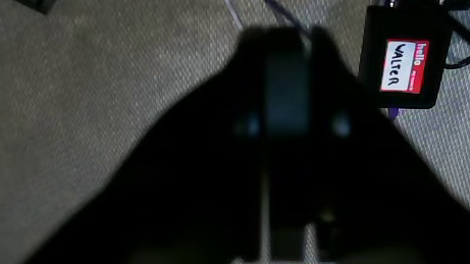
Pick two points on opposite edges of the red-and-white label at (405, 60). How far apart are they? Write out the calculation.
Physical size ~ 6.8 cm
Edge pixels: (400, 92), (409, 38)
Size in pixels = sqrt((409 - 400)**2 + (92 - 38)**2) = 55 px
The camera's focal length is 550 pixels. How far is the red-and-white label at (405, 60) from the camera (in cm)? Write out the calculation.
Depth = focal length * physical size / size in pixels = 550 * 6.8 / 55 = 68.0 cm
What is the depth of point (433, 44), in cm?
64.1
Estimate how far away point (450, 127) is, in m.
0.834
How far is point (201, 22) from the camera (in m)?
0.722
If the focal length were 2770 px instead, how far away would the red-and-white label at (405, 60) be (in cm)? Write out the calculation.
Depth = focal length * physical size / size in pixels = 2770 * 6.8 / 55 = 342.5 cm
